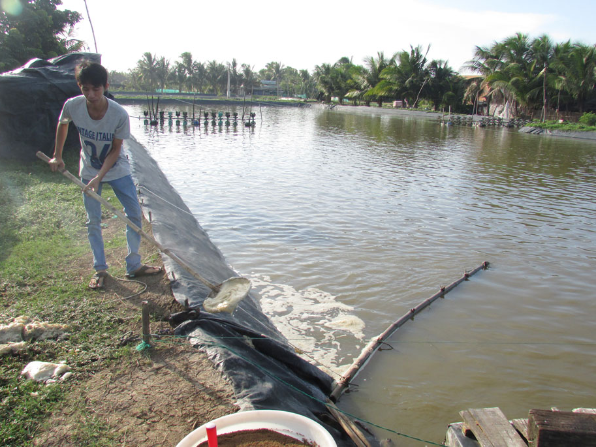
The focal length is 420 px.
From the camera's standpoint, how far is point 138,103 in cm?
5425

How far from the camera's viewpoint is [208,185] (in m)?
12.0

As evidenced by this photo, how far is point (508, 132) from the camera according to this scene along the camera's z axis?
107 ft

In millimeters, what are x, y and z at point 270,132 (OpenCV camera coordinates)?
(-1871, -6159, 28417)

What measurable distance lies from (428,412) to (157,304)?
2.64 m

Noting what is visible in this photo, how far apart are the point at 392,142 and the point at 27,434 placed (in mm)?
23522

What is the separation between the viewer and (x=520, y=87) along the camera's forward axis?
37.5m

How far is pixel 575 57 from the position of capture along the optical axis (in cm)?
3298

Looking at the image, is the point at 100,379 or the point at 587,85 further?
the point at 587,85

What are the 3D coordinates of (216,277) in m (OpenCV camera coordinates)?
(-0.99, 0.66, 5.08)

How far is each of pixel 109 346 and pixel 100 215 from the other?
1386mm

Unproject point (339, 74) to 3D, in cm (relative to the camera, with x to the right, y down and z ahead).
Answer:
(702, -2511, 7078)

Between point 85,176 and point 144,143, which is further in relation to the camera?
point 144,143

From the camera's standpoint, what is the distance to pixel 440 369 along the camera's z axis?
445 cm

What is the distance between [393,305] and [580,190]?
35.5 feet

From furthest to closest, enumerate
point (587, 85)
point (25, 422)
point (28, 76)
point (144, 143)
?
point (587, 85) → point (144, 143) → point (28, 76) → point (25, 422)

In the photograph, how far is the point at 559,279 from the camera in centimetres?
677

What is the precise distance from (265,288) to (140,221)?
2335mm

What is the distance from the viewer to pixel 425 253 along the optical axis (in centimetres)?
762

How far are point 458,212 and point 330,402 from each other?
8.06 meters

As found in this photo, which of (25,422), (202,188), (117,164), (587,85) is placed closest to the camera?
(25,422)

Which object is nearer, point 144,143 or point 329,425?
point 329,425

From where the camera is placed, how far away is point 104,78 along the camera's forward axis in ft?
11.9
